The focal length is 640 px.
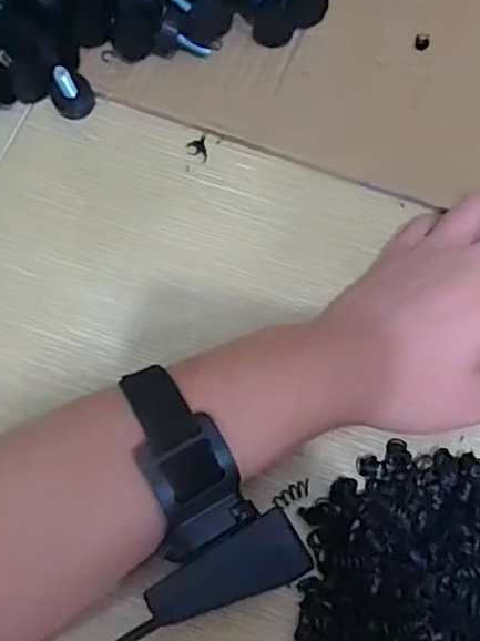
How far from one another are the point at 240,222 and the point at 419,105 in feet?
0.441

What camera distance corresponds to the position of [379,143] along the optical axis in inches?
15.34

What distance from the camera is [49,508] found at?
237 millimetres

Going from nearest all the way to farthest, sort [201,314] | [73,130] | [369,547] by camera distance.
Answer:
1. [369,547]
2. [201,314]
3. [73,130]

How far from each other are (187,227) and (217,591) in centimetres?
19.4

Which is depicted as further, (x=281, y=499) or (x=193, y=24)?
(x=193, y=24)

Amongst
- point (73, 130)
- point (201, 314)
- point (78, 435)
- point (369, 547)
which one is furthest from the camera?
point (73, 130)

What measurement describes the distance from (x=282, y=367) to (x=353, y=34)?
238mm

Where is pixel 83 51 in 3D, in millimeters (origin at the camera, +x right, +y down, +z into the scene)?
(-96, -164, 397)

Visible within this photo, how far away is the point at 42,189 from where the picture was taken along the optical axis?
36.8cm

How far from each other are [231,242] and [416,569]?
0.194 meters

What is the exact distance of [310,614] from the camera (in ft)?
0.956

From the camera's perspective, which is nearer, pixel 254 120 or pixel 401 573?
pixel 401 573

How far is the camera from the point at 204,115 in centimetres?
39.5

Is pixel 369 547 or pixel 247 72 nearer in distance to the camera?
pixel 369 547

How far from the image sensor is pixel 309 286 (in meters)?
0.351

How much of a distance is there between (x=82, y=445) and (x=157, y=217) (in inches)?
6.05

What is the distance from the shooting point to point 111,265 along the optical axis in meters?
0.351

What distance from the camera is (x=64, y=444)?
0.260m

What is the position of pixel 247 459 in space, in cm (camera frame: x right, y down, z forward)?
(0.3, 5.9, 26.8)

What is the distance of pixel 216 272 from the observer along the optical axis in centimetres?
35.3

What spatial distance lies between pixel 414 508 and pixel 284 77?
0.264 meters

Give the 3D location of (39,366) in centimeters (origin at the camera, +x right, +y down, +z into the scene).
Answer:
(-10.6, 2.4, 33.1)
